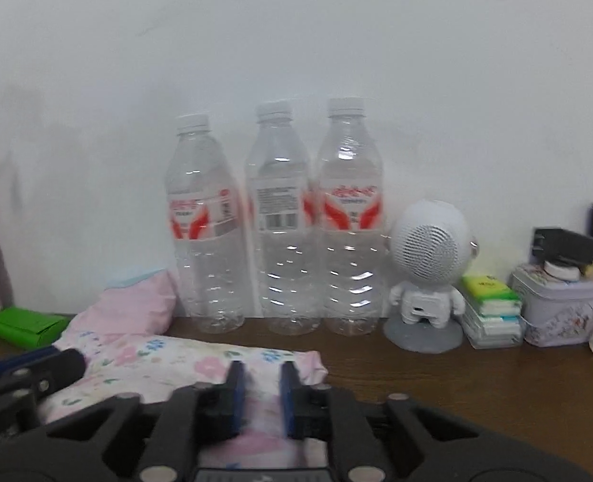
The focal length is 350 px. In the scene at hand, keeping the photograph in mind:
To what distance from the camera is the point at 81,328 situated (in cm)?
32.8

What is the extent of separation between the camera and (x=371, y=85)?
1.058 feet

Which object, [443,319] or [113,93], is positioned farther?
[113,93]

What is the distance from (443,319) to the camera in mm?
313

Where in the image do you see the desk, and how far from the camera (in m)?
(501, 388), 0.237 m

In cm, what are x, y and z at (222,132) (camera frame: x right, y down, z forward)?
(-7.4, -11.5, 35.3)

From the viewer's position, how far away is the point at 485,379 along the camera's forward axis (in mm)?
250

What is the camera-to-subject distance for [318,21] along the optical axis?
31.0 centimetres

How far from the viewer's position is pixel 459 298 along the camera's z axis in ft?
1.029

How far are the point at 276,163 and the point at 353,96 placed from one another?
4.08 inches

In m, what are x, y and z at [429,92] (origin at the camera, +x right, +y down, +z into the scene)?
(0.134, -0.151, 0.315)

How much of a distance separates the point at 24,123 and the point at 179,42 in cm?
27.2

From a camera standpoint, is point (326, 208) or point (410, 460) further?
point (326, 208)

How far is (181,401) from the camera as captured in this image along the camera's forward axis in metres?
0.079

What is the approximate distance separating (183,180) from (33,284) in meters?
0.356

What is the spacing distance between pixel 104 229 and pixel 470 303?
0.434m

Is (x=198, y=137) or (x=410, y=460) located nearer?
(x=410, y=460)

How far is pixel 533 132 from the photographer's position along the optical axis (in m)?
0.306

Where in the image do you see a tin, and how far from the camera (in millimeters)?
(562,311), 273 millimeters
